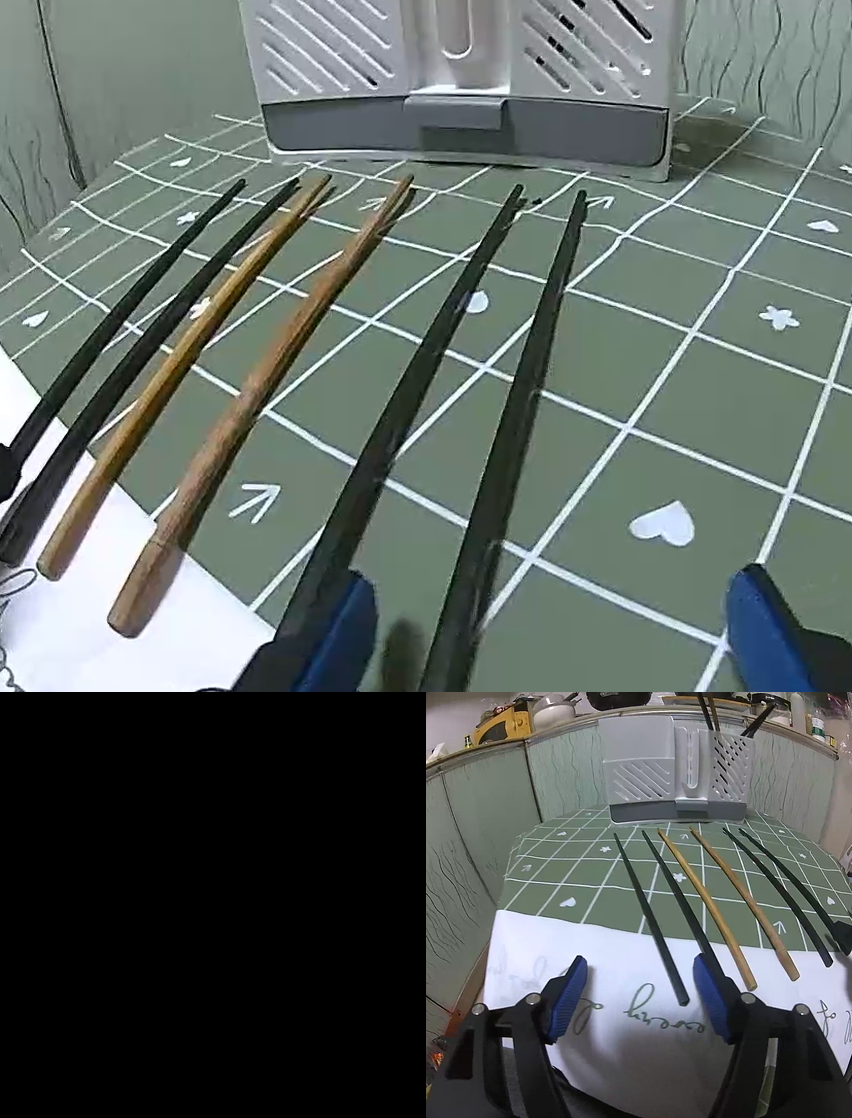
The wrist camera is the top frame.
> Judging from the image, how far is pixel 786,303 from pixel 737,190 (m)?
0.111m.
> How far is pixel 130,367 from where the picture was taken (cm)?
22.4cm.
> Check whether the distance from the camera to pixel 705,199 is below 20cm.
Nope.
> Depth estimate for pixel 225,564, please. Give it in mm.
151mm.
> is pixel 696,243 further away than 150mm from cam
Yep.
